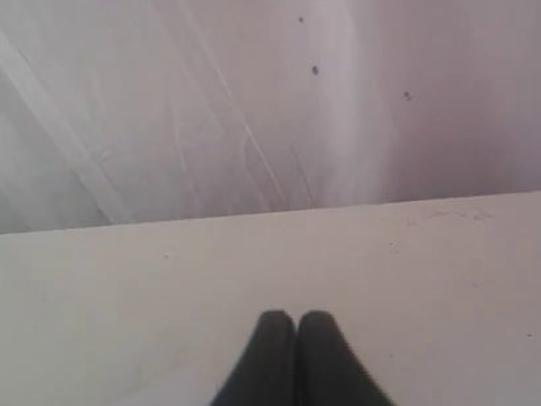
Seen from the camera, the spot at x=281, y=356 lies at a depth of 0.099 meters.
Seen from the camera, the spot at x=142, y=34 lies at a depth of 0.861 meters.
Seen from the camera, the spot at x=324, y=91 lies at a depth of 0.798 meters.
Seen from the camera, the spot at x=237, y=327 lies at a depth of 0.681 meters.
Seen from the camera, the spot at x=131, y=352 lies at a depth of 0.719 meters.
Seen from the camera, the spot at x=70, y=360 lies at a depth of 0.753 meters.
